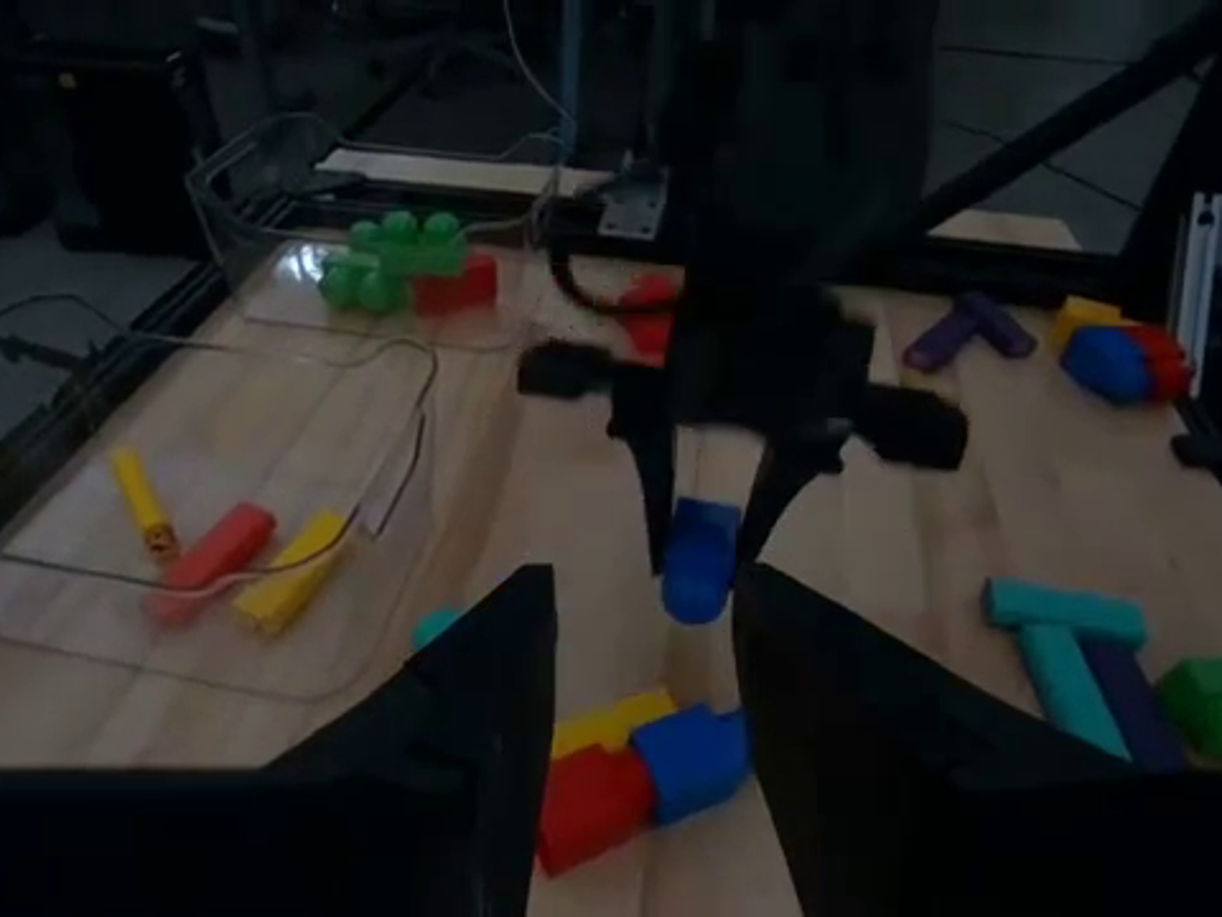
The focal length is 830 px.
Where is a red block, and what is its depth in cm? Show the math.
Position in the image: (599, 788)
Opposite edges: (563, 757), (608, 846)
Span in pixels = √((608 − 563)² + (846 − 757)²) = 100 px
Actual span ≈ 3.8 cm
Distance from the camera = focal length × actual span / span in pixels = 830 × 3.8 / 100 = 31.5 cm
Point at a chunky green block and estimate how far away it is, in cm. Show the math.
Position in the image: (1022, 602)
Opposite edges: (986, 599), (1145, 624)
Span in pixels = √((1145 − 986)² + (624 − 599)²) = 161 px
Actual span ≈ 7.9 cm
Distance from the camera = focal length × actual span / span in pixels = 830 × 7.9 / 161 = 40.7 cm
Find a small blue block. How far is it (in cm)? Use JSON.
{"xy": [701, 556], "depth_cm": 36.8}
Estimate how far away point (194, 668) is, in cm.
40.3
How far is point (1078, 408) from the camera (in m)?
0.58
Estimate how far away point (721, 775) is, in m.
0.34
